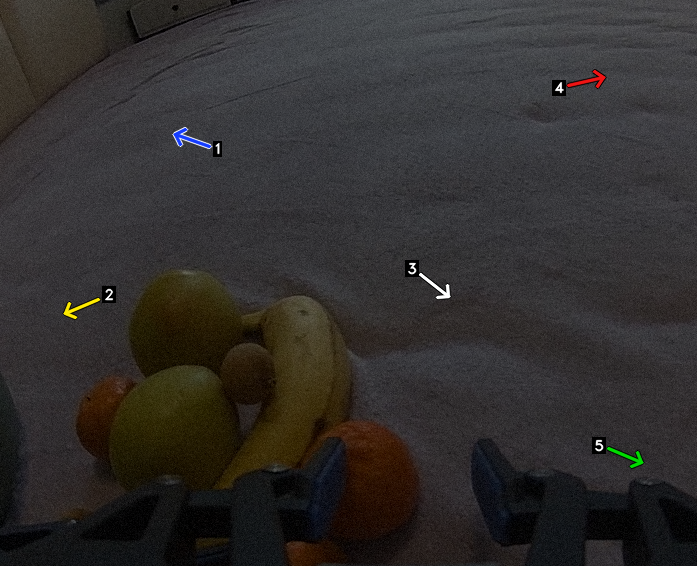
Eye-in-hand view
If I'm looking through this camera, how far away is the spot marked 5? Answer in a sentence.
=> It's about 0.161 m away.
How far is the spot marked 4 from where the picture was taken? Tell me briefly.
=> 0.427 m.
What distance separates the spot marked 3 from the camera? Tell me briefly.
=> Estimated at 0.254 m.
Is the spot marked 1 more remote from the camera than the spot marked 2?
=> Yes.
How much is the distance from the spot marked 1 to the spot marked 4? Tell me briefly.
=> About 0.500 m apart.
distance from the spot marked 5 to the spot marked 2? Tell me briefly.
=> 0.407 m
